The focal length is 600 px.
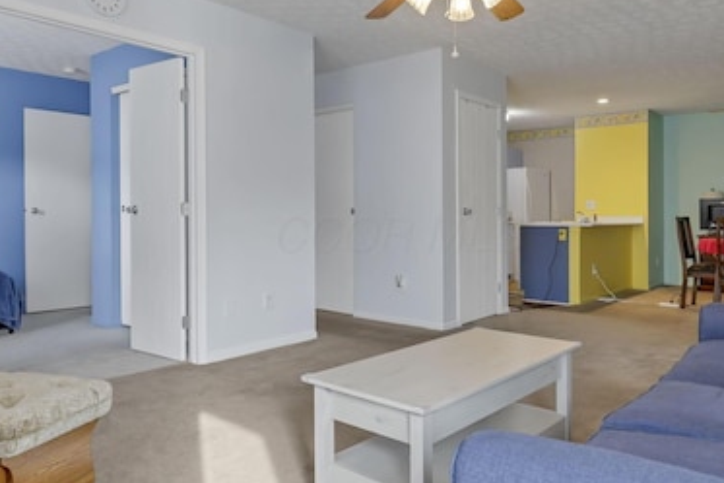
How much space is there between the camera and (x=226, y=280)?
409 cm

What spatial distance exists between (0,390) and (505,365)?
5.44 ft

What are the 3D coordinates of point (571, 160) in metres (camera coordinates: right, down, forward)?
(3.35, -1.30, 9.39)

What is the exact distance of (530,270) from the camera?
648 centimetres

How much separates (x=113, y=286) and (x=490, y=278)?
3.31 metres

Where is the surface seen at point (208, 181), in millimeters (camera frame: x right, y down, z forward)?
(-980, -390, 3958)

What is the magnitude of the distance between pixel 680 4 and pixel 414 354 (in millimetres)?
3115

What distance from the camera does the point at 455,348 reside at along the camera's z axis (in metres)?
2.32

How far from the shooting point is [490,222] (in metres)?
5.56

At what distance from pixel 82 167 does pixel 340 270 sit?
118 inches

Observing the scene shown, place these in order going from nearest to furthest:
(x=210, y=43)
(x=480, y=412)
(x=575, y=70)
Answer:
(x=480, y=412) < (x=210, y=43) < (x=575, y=70)

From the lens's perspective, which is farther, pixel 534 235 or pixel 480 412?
pixel 534 235

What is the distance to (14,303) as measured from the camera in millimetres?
5004

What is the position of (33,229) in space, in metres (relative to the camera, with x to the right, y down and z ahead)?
(-3.25, -0.12, 6.23)

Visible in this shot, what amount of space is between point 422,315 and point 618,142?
439 centimetres

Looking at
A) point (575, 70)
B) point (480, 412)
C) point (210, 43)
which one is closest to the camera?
point (480, 412)

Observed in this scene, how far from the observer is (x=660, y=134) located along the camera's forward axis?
8.01 metres

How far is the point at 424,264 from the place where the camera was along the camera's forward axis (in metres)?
5.08

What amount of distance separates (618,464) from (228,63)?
375 cm

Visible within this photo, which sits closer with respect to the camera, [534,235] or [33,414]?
[33,414]

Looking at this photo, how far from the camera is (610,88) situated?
20.6 feet

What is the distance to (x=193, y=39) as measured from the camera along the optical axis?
12.6 feet

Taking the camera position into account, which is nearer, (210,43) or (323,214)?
(210,43)
